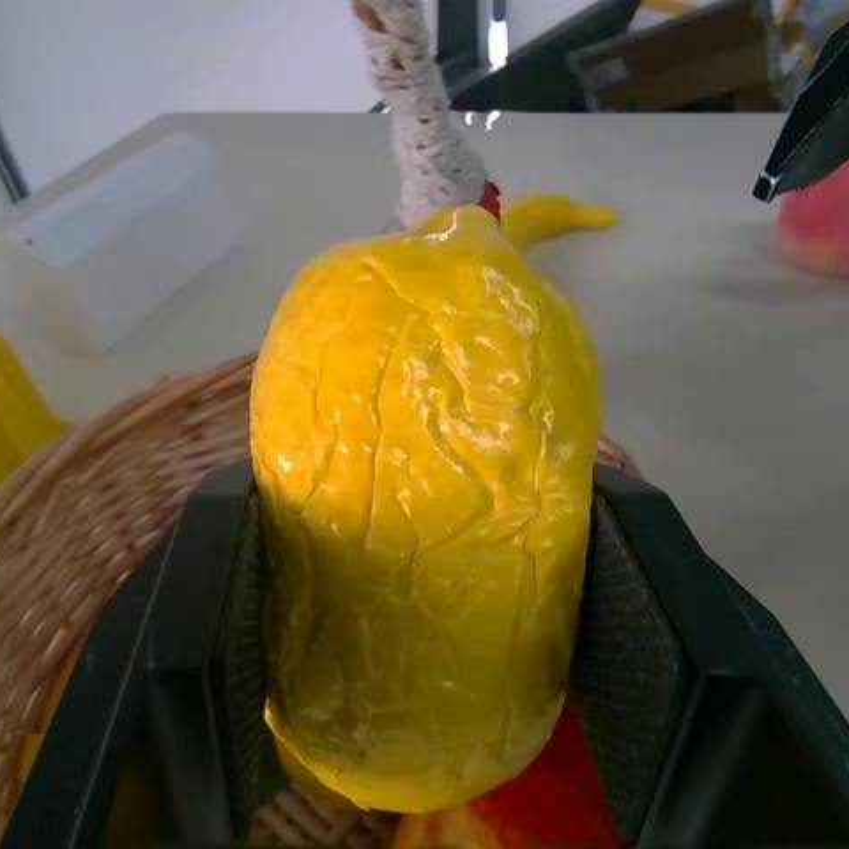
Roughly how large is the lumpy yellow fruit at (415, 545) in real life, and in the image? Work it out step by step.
Real size ≈ 7.4 cm
Edges: (398, 811), (438, 214)
Apparent size = √((438 - 398)² + (811 - 214)²) = 598 px
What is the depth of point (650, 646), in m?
0.064
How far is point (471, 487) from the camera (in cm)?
7.4
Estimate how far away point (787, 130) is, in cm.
14.0
